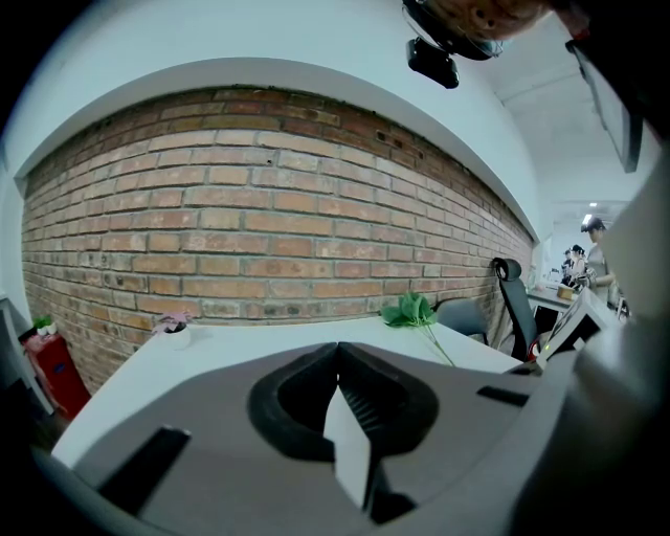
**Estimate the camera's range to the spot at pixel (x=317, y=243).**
41.3cm

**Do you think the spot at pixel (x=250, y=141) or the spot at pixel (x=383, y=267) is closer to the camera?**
the spot at pixel (x=250, y=141)

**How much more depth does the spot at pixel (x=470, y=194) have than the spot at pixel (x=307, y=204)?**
23.5cm

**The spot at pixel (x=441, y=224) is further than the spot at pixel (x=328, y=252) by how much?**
13.7cm

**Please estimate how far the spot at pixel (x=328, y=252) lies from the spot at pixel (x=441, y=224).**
48.9cm

